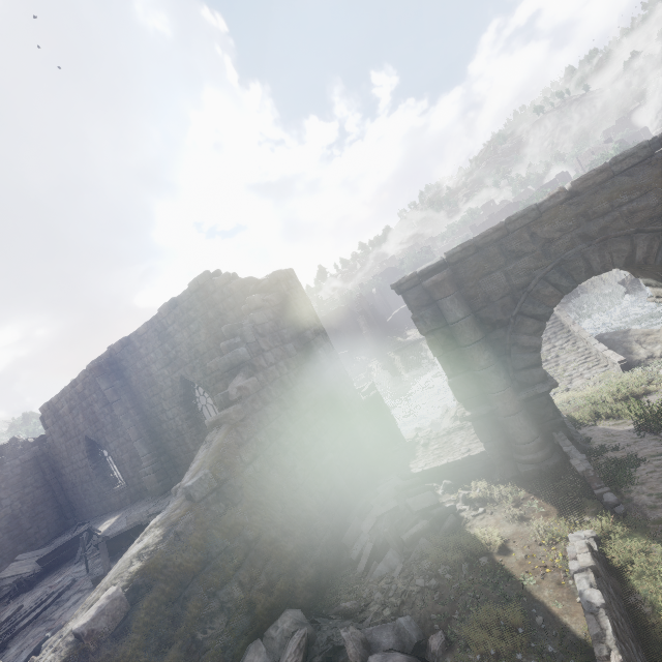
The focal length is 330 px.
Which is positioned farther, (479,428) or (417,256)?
(417,256)

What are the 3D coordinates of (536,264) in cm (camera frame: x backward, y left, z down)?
(-734, -455, -148)

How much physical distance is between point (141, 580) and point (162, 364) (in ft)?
34.4

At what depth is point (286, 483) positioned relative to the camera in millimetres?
7691

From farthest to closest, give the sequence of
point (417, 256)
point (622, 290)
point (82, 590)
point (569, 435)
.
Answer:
point (417, 256) > point (622, 290) > point (82, 590) > point (569, 435)

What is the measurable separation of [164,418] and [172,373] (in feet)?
7.61

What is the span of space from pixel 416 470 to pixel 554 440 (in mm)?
3590

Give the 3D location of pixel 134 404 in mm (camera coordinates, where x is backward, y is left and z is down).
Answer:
(-14977, 8869, 3346)

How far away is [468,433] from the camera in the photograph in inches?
392

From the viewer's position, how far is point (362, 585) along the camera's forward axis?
6699 mm

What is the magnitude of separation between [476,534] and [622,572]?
2.34 metres

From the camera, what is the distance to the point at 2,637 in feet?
26.1

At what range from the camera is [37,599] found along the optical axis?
391 inches

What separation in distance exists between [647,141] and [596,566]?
753 cm

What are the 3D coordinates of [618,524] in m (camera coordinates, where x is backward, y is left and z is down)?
(-5.11, -4.43, 2.99)

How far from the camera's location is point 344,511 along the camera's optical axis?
8945 millimetres

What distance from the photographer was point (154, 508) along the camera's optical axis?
13148mm

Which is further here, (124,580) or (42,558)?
(42,558)

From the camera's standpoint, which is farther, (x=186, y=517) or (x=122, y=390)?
(x=122, y=390)

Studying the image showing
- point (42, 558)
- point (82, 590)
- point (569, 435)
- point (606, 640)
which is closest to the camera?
point (606, 640)

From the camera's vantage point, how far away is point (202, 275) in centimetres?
1207

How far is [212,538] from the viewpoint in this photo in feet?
19.0

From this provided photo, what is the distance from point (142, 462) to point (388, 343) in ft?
108
